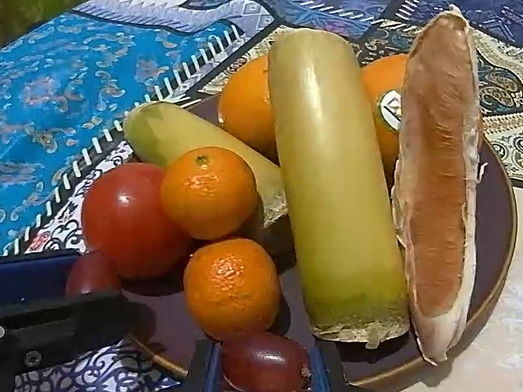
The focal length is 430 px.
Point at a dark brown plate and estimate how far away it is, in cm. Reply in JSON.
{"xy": [167, 335], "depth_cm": 15.8}
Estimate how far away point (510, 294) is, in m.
0.15
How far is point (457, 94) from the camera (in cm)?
10.6
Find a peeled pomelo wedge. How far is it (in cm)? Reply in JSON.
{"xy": [438, 136], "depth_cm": 11.9}
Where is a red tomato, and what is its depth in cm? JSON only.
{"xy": [124, 221], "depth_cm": 15.6}
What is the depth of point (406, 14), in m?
0.33
